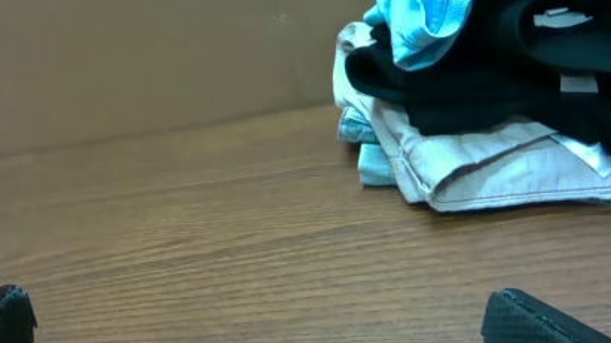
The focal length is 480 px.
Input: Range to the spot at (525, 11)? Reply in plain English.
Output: Judging by eye, the spot at (525, 11) is 32.2 cm from the camera.
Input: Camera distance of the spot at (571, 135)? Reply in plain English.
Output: The camera is separated from the spot at (571, 135) by 35.6 cm.
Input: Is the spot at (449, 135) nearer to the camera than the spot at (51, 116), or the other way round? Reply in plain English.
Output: When the spot at (51, 116) and the spot at (449, 135) are compared by distance to the camera, the closer is the spot at (449, 135).
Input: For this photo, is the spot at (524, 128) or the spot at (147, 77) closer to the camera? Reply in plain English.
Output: Weighing the spot at (524, 128) against the spot at (147, 77) for camera distance, the nearer is the spot at (524, 128).
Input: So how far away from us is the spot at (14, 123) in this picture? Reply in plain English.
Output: Along the camera's viewing axis, the spot at (14, 123) is 70.1 cm out.
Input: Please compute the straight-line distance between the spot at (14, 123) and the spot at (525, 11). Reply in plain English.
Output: The spot at (525, 11) lies at a distance from the spot at (14, 123) of about 70.6 cm.
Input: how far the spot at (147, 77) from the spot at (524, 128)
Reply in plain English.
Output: Measured in 3D, the distance from the spot at (147, 77) to the spot at (524, 128) is 47.0 cm.
